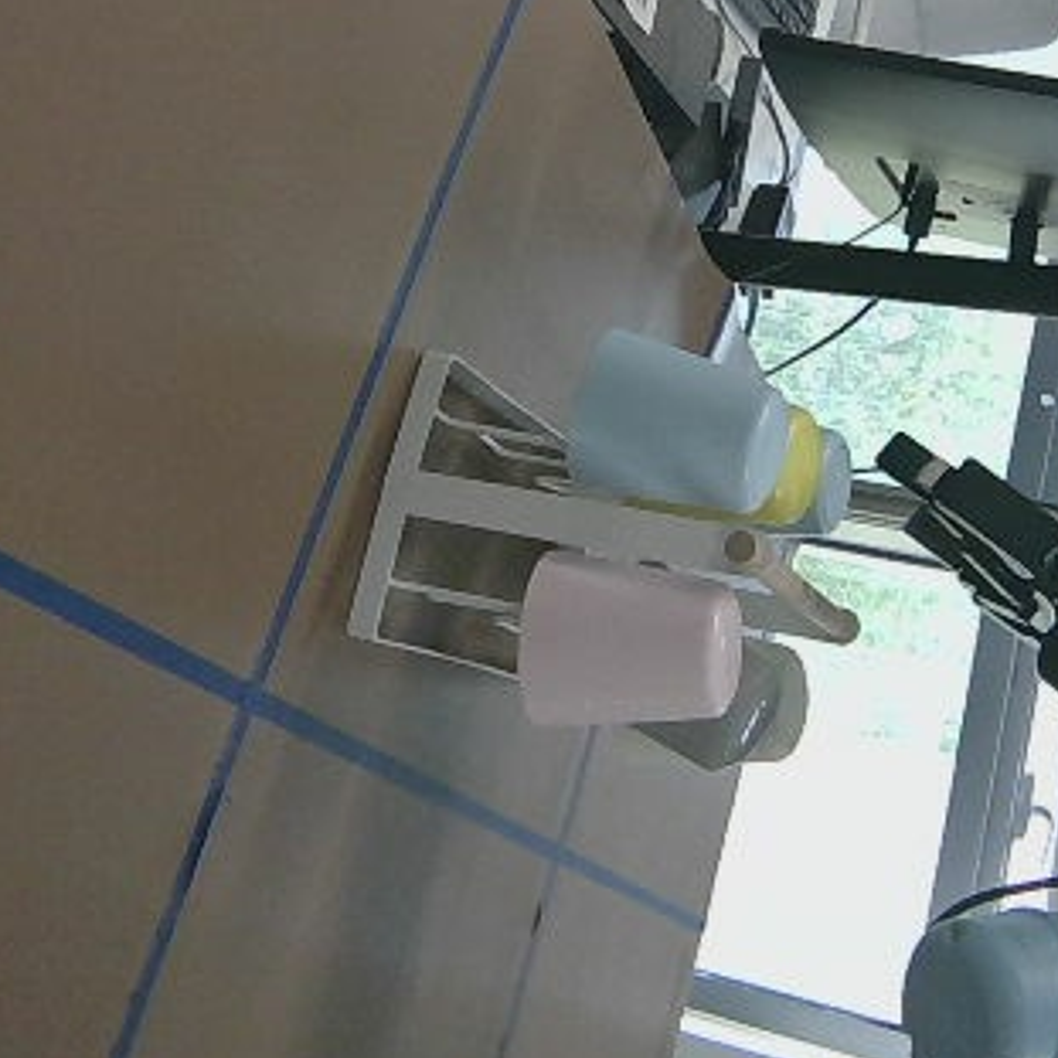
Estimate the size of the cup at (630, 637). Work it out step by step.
Physical size ~ 9.2 cm
Edges: (522, 637), (739, 637)
Apparent size = 739 - 522 = 217 px
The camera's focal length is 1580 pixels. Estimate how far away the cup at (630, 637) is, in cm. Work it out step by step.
Distance from the camera = focal length * physical size / apparent size = 1580 * 9.2 / 217 = 67.0 cm
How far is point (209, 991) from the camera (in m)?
0.626
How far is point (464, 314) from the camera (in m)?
0.759
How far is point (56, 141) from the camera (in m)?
0.486
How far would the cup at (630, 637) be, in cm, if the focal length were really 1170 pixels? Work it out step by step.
Distance from the camera = focal length * physical size / apparent size = 1170 * 9.2 / 217 = 49.6 cm
